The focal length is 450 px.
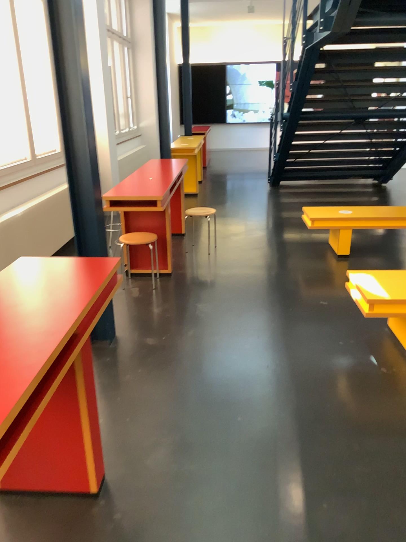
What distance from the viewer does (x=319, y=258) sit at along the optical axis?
4.74 m

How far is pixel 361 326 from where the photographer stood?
11.0 feet

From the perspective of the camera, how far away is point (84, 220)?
2.88 m

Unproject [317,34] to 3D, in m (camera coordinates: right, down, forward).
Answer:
(1.00, -2.00, 3.90)

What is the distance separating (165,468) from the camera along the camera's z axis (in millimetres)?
2086

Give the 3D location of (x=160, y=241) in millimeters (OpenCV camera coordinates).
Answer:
(-398, -227, 4320)

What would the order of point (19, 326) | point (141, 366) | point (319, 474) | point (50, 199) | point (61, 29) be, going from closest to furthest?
1. point (19, 326)
2. point (319, 474)
3. point (61, 29)
4. point (141, 366)
5. point (50, 199)

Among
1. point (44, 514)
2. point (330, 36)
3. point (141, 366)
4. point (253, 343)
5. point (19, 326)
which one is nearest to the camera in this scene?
point (19, 326)

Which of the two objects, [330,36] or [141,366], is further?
[330,36]

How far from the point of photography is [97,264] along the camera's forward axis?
208 centimetres

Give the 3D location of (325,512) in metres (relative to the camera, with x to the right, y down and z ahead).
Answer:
(0.51, 1.01, 1.84)

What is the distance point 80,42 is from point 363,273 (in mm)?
2306

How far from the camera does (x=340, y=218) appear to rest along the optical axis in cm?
473

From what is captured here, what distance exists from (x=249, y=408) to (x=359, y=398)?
25.0 inches

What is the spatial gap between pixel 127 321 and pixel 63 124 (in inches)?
59.8

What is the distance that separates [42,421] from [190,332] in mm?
1636

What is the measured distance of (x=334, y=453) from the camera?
2.15 metres

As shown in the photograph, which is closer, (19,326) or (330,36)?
(19,326)

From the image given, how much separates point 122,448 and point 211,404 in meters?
0.55

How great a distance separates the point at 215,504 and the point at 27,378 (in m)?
1.08

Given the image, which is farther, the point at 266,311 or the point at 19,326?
the point at 266,311

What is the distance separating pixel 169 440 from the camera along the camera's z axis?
2.26 meters

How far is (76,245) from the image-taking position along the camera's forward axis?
9.74 ft
